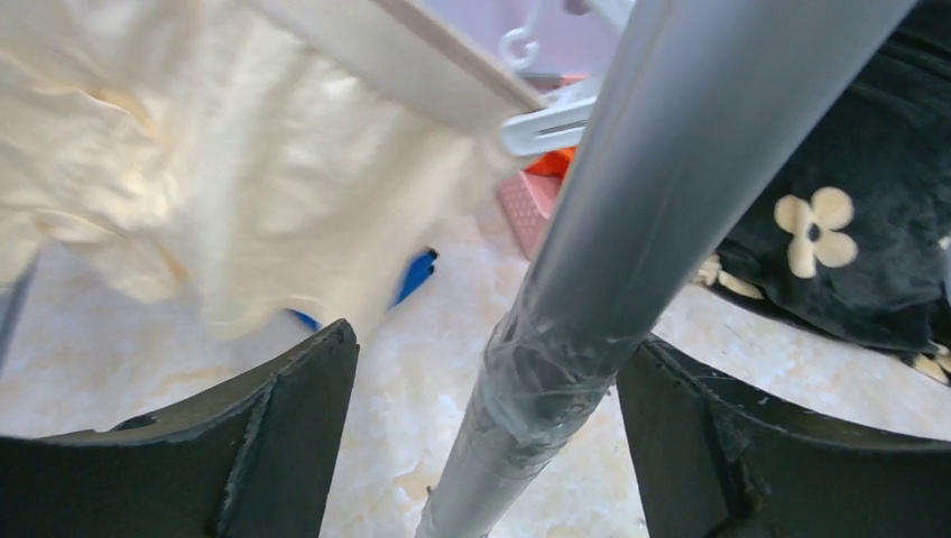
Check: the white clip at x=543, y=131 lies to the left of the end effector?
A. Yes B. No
B. No
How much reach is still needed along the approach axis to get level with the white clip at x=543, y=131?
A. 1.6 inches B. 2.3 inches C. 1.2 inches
B. 2.3 inches
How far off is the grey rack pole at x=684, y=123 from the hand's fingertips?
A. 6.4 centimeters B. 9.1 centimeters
B. 9.1 centimeters
